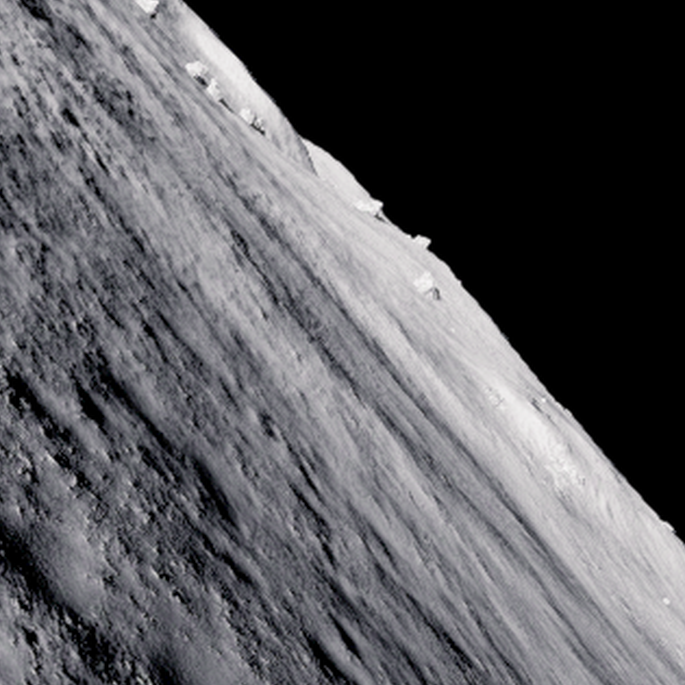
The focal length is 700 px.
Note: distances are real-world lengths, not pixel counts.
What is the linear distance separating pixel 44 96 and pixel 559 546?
1588 inches

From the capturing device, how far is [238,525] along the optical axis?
8.12m

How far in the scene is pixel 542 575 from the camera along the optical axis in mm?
29893

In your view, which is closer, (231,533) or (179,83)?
(231,533)

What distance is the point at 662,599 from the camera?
61.1 m

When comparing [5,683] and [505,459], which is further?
[505,459]

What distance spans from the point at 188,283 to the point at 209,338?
7.79 ft

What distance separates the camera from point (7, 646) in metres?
3.63

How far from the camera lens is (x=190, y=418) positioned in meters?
9.69

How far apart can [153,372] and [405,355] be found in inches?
1691

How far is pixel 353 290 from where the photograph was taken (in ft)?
181

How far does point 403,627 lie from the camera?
10499mm

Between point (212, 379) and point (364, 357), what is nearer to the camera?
point (212, 379)

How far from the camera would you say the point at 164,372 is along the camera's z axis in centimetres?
1023

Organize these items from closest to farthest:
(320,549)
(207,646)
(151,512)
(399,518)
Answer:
(207,646)
(151,512)
(320,549)
(399,518)

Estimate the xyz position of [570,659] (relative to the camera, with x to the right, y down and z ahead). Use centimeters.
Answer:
(685, 968, 2079)

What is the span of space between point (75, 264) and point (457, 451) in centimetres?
3058

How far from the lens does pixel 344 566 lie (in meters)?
10.4

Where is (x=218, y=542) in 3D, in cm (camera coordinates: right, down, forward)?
(-135, 218, 723)

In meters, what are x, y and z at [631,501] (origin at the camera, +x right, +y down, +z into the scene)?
(30.88, 17.62, 77.20)

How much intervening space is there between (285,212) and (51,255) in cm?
4851

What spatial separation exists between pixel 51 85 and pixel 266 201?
33891 millimetres

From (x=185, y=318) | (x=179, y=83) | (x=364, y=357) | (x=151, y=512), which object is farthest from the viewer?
(x=179, y=83)
